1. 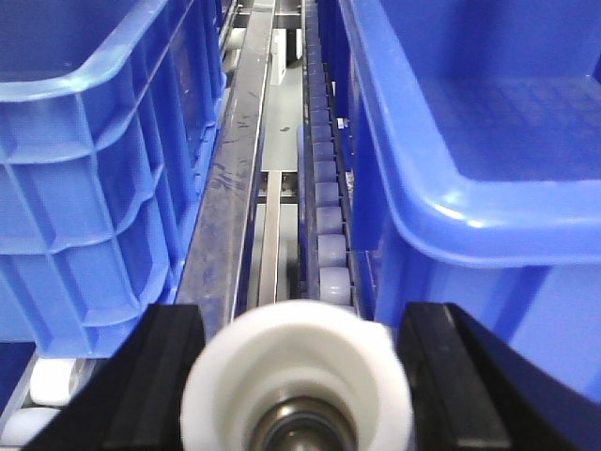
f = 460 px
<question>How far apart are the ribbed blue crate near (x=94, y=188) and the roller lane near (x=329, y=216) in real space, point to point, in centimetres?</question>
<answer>21.5</answer>
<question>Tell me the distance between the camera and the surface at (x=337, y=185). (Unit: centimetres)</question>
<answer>42.4</answer>
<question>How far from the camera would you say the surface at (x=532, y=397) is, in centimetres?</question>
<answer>7.2</answer>
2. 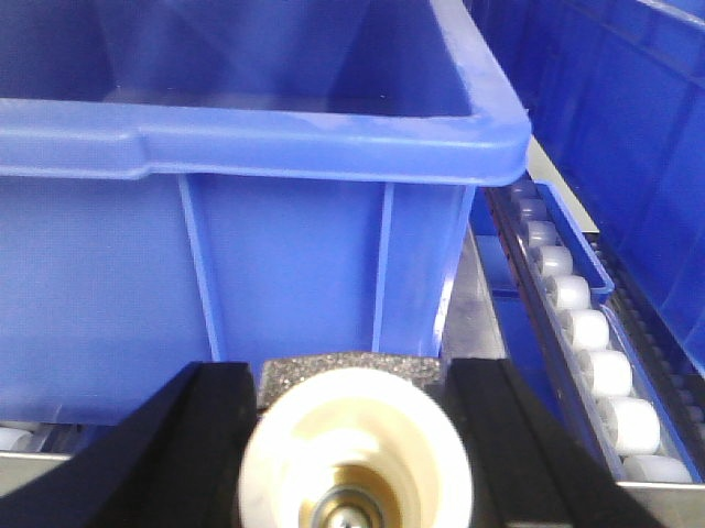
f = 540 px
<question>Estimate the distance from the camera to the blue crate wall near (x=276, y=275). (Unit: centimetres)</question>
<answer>21.4</answer>
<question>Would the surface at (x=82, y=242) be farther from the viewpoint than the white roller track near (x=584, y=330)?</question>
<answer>no</answer>
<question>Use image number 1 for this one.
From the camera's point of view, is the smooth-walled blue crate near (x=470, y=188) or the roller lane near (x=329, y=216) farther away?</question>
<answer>roller lane</answer>
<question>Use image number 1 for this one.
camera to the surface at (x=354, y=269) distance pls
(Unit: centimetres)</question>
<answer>33.8</answer>
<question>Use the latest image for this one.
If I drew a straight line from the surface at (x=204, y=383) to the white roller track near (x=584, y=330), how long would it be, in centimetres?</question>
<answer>30.3</answer>
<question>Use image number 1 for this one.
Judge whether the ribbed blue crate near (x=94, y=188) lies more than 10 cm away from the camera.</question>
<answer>yes</answer>
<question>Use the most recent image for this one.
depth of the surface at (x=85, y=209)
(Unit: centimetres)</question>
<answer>19.0</answer>
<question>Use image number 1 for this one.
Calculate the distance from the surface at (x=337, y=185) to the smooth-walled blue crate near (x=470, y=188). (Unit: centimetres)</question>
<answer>29.0</answer>
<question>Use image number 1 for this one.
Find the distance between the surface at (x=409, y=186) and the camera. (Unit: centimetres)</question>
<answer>13.9</answer>
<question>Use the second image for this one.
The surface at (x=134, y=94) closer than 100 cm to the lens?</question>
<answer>yes</answer>
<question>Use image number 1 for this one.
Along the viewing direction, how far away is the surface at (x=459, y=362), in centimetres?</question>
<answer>8.6</answer>
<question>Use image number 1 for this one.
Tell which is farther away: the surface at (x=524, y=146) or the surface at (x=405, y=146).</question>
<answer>surface at (x=524, y=146)</answer>
